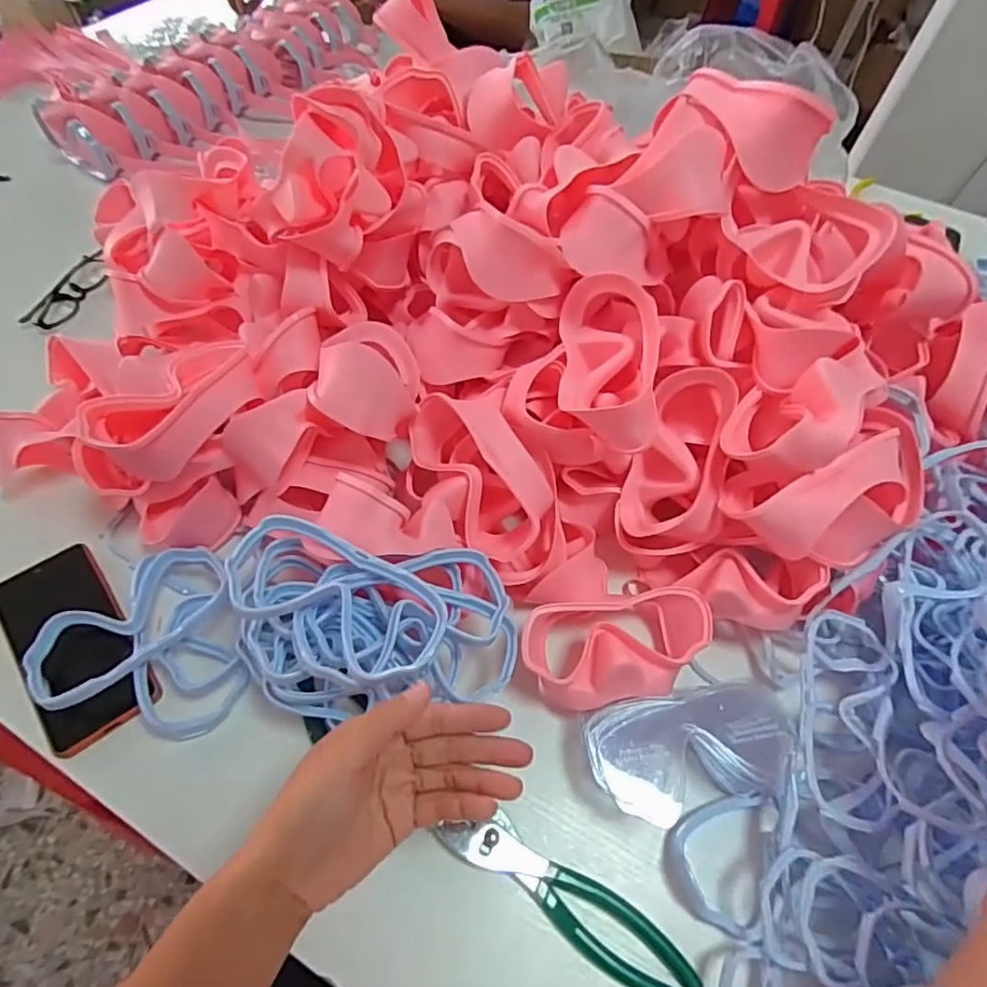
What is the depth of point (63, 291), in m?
0.677
